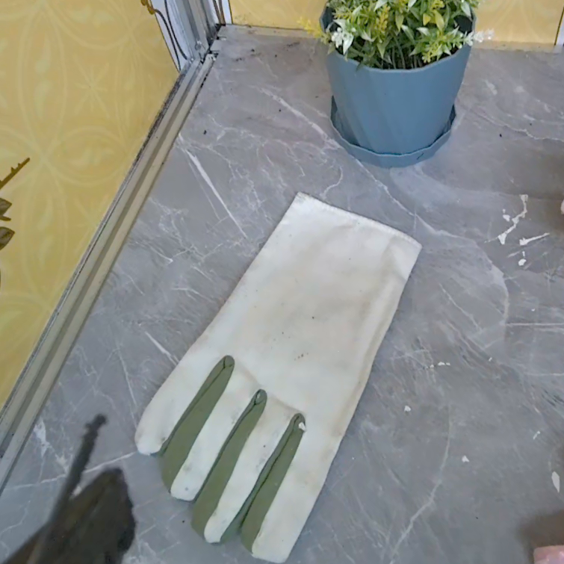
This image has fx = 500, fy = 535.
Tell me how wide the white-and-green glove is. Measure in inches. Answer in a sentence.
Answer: The white-and-green glove is approximately 5.3 inches in width.
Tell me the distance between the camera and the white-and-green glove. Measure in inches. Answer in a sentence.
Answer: From where the picture was taken, the white-and-green glove is about 14.2 inches away.
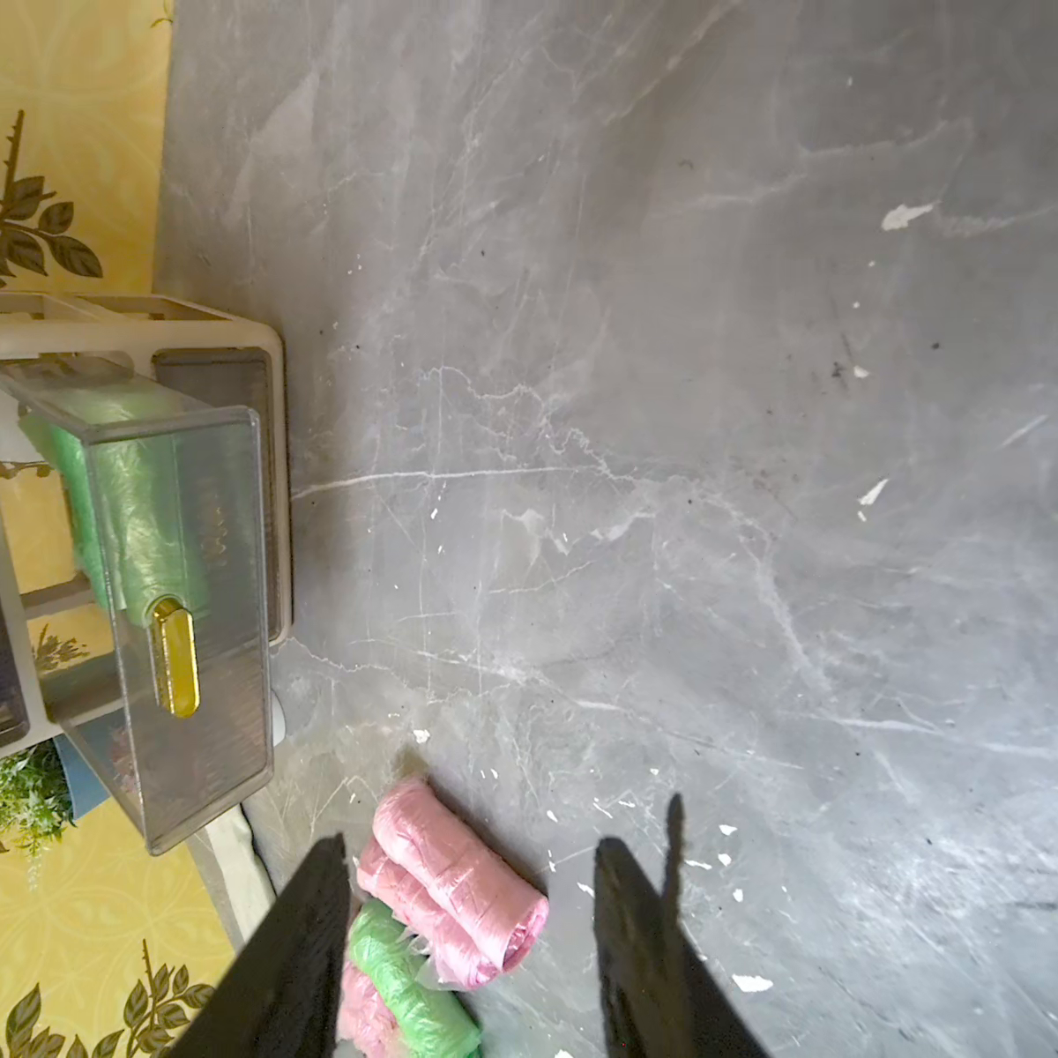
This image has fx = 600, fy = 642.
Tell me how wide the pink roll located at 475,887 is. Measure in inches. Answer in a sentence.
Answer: The pink roll located at 475,887 is approximately 1.5 inches in width.
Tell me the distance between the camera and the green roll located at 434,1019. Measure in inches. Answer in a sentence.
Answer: From where the picture was taken, the green roll located at 434,1019 is about 14.8 inches away.
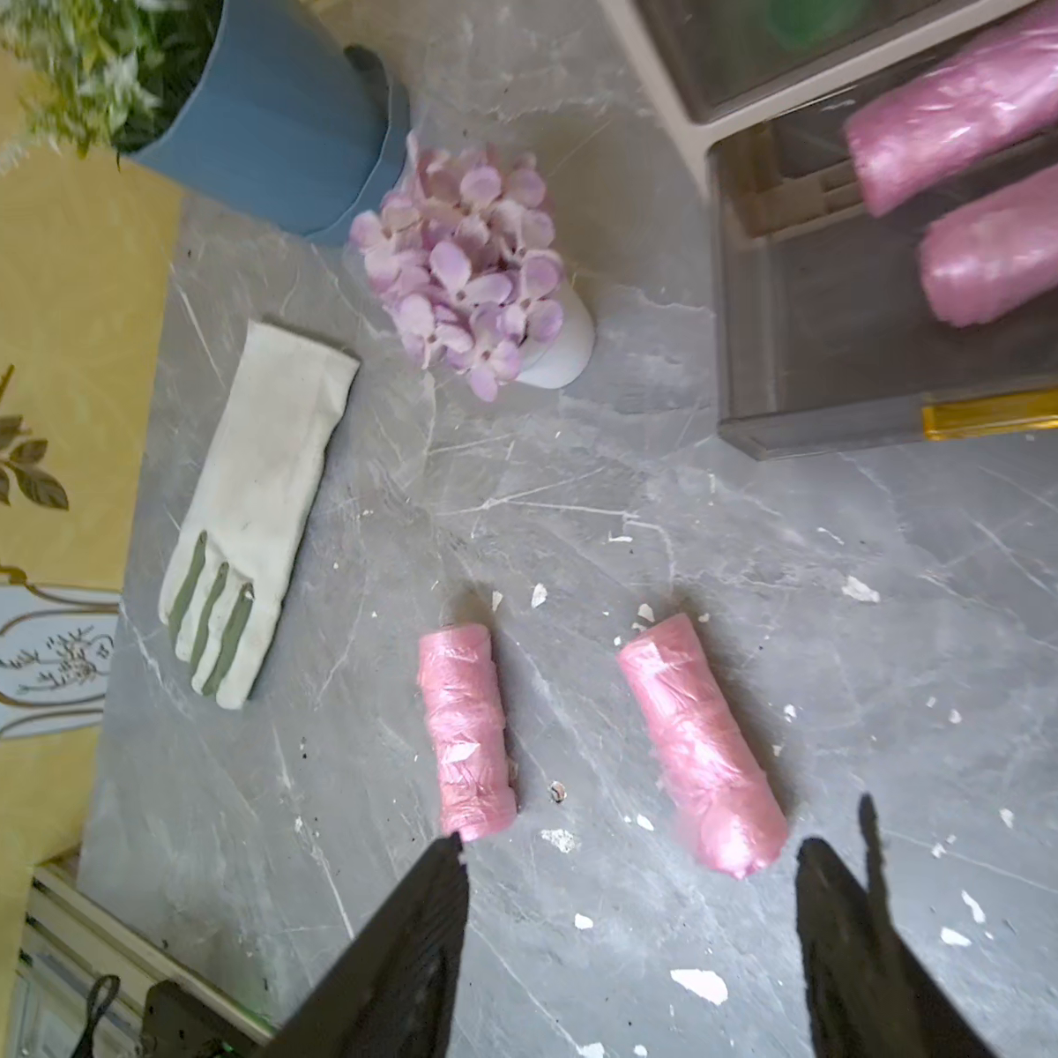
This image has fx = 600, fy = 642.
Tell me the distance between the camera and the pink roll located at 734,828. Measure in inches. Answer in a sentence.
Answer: From where the picture was taken, the pink roll located at 734,828 is about 9.5 inches away.
